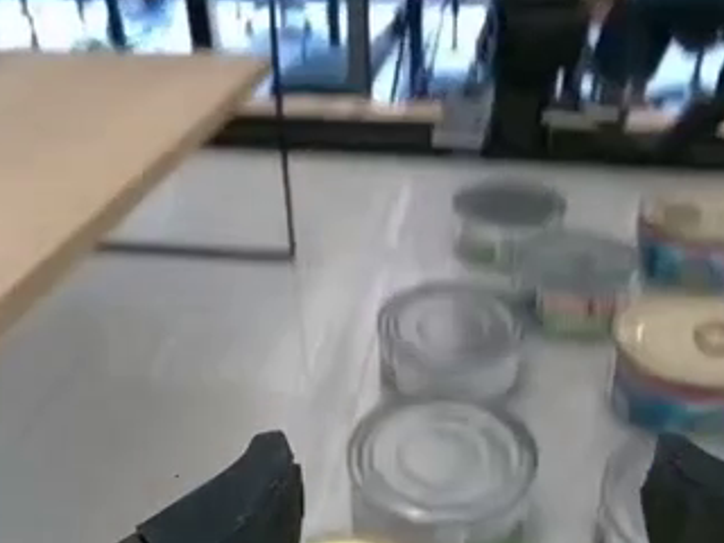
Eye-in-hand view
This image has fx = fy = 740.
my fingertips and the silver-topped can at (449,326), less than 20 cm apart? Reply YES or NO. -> NO
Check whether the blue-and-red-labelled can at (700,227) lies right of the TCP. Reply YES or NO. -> YES
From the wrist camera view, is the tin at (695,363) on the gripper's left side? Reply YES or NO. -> NO
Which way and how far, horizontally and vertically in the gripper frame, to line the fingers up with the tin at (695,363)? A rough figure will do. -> The in-plane displacement from the gripper axis to the tin at (695,363) amounts to 0.14 m to the right and 0.08 m down.
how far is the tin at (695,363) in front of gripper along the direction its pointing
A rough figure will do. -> Estimated 0.25 m.
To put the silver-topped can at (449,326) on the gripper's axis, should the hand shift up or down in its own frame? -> In the tool frame, the vertical direction toward the silver-topped can at (449,326) is down.
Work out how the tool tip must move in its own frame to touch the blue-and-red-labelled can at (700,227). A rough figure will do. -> It's 0.19 m to the right, 0.04 m down and 0.39 m forward.
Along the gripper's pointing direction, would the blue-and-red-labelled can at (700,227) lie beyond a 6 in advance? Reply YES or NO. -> YES
